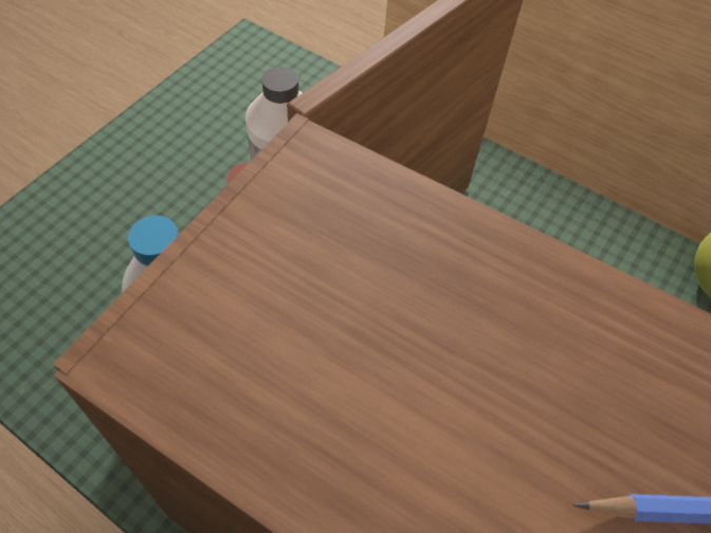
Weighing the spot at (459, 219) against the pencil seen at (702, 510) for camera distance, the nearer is the pencil seen at (702, 510).
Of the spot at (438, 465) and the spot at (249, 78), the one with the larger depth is the spot at (249, 78).
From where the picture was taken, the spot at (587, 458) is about 26.0 centimeters away.
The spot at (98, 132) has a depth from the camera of 68.1 centimeters.
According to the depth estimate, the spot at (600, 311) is 29.7 centimeters from the camera.
